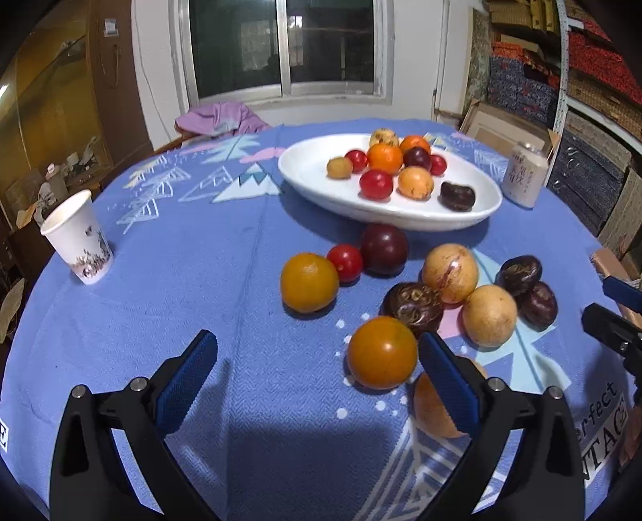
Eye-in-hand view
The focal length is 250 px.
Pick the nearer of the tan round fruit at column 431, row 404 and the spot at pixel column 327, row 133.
the tan round fruit at column 431, row 404

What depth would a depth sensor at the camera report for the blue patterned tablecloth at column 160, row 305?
approx. 0.167 meters

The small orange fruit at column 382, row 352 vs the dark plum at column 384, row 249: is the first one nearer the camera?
yes

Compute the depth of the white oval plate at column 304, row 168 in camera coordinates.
approx. 0.282 meters

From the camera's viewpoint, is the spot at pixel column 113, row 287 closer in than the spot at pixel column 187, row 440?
no

